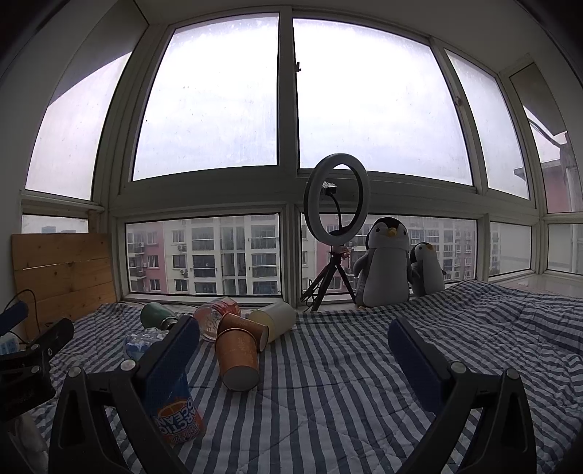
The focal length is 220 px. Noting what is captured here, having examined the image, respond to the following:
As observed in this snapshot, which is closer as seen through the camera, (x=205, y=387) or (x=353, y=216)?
(x=205, y=387)

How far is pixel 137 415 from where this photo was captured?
1.61 inches

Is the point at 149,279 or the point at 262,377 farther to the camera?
the point at 149,279

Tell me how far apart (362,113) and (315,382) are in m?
0.914

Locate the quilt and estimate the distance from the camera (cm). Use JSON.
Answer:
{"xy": [346, 401], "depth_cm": 24.9}

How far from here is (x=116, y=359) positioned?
0.295m

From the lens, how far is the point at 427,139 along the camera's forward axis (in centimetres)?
77.7

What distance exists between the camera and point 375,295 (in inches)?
26.10

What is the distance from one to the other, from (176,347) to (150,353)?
0.041 ft

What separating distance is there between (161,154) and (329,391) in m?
0.908

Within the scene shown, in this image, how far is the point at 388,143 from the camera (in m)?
0.767

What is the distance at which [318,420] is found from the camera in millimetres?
217

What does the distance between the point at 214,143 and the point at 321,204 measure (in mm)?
448

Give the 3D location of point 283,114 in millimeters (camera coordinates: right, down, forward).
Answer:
(-31, -497, 698)

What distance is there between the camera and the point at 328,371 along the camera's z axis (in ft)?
1.092

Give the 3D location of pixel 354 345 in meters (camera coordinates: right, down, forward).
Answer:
(0.124, 0.186, 0.414)

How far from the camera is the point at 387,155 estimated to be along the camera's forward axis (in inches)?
30.34

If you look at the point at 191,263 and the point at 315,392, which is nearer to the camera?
the point at 315,392

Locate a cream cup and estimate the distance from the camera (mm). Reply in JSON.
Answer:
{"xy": [277, 321], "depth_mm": 451}
